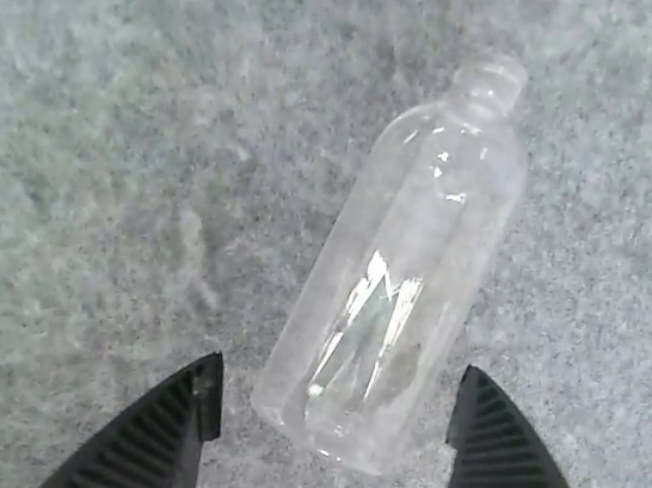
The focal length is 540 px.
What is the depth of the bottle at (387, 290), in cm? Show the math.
Physical span ≈ 13.8 cm
Endpoints: (316, 449), (494, 56)
Apparent span = √((494 − 316)² + (449 − 56)²) = 431 px
Depth = focal length × physical span ÷ apparent span = 540 × 13.8 ÷ 431 = 17.3 cm
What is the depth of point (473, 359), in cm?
18.8
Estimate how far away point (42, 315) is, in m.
0.141
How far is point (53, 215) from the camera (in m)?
0.139
